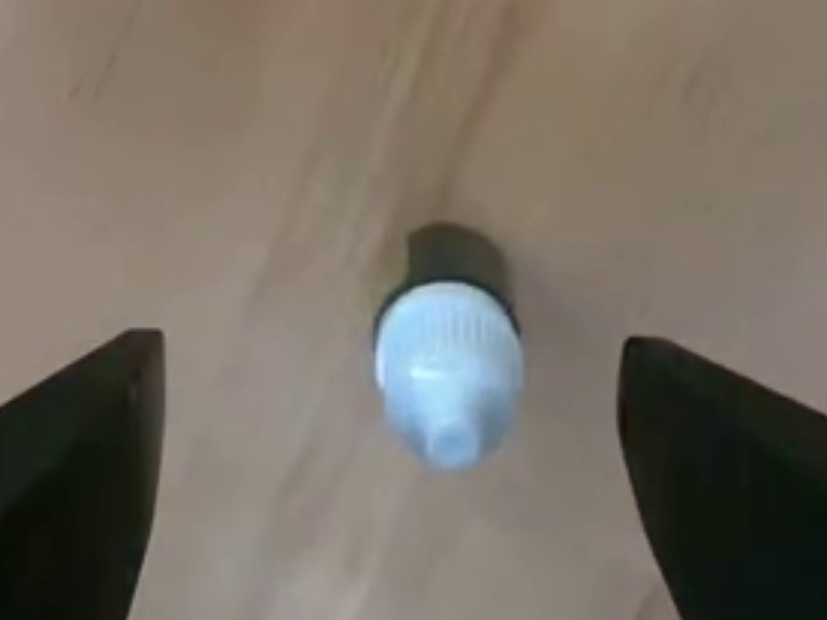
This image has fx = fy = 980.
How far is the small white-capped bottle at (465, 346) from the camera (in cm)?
11.6
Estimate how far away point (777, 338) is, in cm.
14.0
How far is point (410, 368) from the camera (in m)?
0.111
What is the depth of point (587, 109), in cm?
13.4
